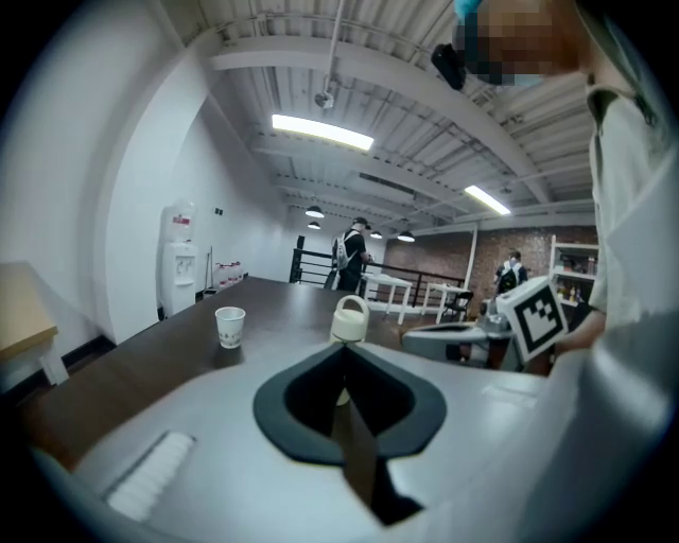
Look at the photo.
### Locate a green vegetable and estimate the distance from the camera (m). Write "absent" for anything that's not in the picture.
absent

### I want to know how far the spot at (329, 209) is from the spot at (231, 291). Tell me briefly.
Best guess: 4.93 metres.

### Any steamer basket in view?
Nope

